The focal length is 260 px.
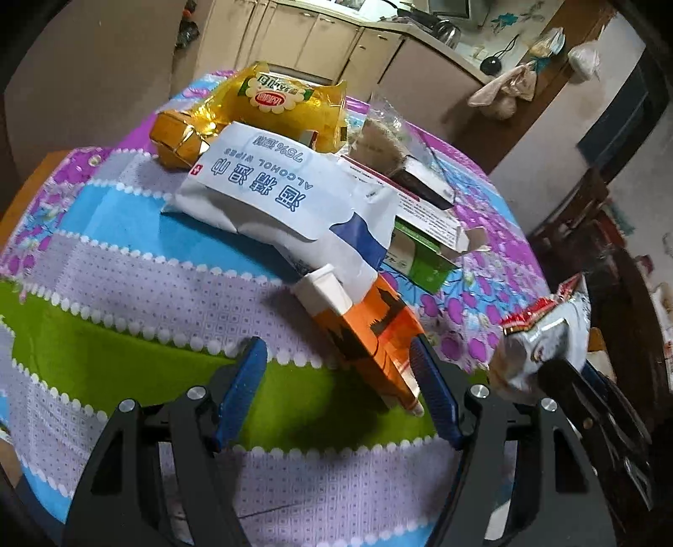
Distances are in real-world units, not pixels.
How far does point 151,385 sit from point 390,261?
16.6 centimetres

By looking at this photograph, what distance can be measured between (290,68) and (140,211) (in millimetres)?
2668

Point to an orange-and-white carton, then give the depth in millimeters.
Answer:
[370, 333], 104 millimeters

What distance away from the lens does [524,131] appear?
0.75 metres

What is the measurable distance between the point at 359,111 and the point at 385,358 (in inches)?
15.64

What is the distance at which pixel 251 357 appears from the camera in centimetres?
9.6

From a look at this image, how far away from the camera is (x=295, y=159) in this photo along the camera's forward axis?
12.0 centimetres

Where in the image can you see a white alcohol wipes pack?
(269, 189)

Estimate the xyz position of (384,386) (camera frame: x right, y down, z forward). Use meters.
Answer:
(0.021, 0.051, 0.112)

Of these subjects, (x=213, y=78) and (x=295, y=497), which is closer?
(x=295, y=497)

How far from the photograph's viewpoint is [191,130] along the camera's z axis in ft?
0.44

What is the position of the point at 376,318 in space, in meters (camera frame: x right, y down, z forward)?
(0.018, 0.019, 0.119)

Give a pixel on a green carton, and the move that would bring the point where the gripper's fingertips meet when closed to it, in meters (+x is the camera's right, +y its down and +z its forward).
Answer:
[425,261], offset (0.060, -0.046, 0.040)

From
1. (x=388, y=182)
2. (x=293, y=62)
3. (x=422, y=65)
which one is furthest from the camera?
(x=293, y=62)

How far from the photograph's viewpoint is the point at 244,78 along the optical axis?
12.9cm

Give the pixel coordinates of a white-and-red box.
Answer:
(425, 216)

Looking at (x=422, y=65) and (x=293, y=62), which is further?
(x=293, y=62)

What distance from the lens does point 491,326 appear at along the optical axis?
203mm

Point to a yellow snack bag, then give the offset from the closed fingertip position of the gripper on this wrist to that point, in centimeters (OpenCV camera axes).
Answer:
(278,101), offset (-3.9, -14.9, 0.5)

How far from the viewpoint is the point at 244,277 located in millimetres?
137

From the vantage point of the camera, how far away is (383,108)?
0.14 m

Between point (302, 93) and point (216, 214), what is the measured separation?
9.8cm

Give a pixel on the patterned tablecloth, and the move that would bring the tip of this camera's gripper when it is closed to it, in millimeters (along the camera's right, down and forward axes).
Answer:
(126, 303), offset (-110, -22, -30)
